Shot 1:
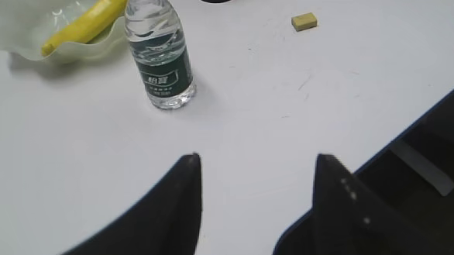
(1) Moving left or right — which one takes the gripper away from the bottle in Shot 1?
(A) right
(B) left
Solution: (A) right
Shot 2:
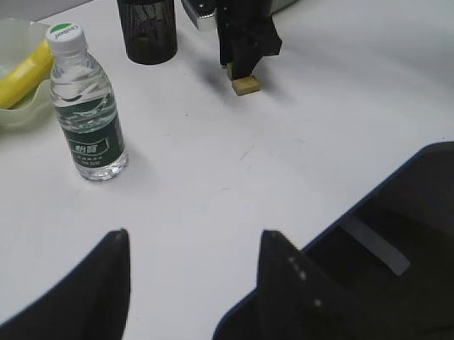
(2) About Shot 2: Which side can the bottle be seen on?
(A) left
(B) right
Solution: (A) left
